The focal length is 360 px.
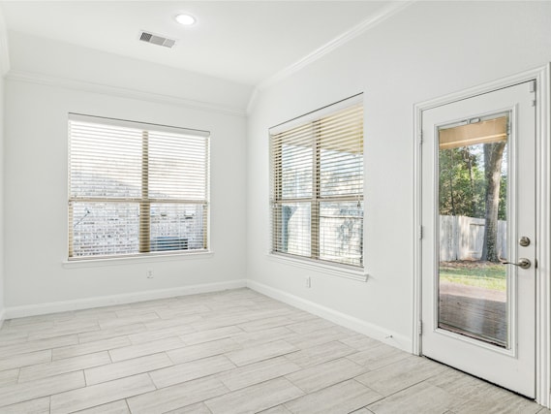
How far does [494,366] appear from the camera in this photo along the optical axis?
250 cm

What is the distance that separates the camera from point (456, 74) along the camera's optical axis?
2760mm

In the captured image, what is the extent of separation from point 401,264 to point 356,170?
108 cm

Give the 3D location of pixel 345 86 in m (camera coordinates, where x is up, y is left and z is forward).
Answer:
(1.25, -0.73, 3.78)

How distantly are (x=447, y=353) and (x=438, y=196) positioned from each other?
3.99 ft

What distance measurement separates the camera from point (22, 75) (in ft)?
13.4

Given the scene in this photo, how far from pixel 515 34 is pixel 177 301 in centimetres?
446

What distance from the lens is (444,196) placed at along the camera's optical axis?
285 centimetres

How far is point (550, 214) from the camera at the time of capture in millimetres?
2219

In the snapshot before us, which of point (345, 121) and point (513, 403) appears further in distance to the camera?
point (345, 121)

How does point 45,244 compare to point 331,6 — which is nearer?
point 331,6

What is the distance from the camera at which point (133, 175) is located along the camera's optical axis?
15.9ft

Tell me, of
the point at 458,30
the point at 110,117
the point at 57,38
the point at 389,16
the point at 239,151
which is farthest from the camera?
the point at 239,151

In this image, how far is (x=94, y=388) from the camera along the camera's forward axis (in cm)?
248

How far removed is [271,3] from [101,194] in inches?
121

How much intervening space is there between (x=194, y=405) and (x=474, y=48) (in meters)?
3.10

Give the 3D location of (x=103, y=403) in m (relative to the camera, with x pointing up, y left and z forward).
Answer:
(-1.23, 1.07, 2.28)

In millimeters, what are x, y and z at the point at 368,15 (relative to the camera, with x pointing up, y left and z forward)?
(1768, -858, 3354)

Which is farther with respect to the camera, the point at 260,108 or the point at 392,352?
the point at 260,108

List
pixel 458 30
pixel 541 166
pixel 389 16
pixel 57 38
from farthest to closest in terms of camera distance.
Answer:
pixel 57 38 > pixel 389 16 > pixel 458 30 > pixel 541 166

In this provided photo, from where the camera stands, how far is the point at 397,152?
3.20 meters

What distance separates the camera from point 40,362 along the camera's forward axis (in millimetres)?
2903

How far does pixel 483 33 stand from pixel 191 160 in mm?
3855
